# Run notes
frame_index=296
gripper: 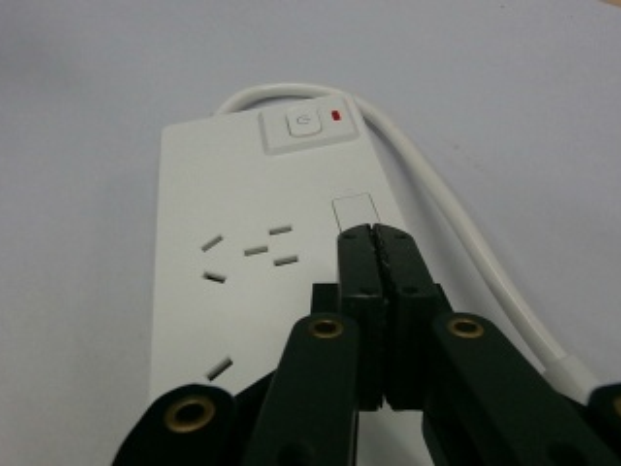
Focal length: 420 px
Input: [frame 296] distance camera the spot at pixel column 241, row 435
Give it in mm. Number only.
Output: 60
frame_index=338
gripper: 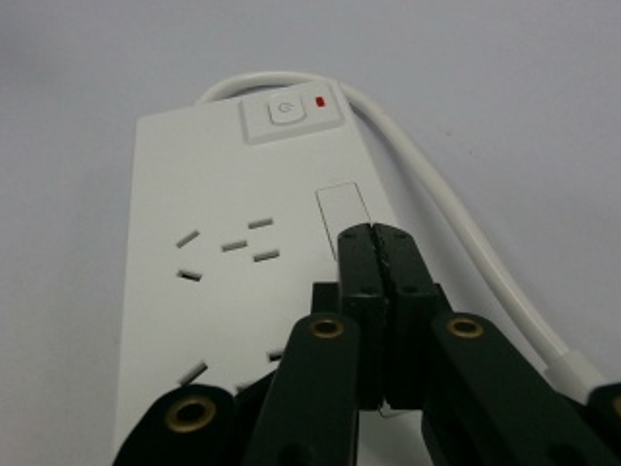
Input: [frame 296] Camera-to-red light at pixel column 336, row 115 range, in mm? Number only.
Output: 172
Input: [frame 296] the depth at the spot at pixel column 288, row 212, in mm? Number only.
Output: 145
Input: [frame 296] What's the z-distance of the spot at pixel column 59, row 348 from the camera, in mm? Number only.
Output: 151
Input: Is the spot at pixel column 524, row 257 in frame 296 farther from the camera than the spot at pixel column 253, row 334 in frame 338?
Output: yes
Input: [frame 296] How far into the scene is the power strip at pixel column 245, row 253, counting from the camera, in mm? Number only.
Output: 137
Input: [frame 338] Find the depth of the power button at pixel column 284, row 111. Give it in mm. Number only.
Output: 160
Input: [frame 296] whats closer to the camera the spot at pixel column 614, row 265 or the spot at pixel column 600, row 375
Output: spot at pixel column 600, row 375
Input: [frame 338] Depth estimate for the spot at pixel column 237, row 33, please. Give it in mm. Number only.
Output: 252
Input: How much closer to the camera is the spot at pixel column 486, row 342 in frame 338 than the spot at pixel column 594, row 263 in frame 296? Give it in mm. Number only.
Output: 83
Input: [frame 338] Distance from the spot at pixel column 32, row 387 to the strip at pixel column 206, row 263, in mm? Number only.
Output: 69
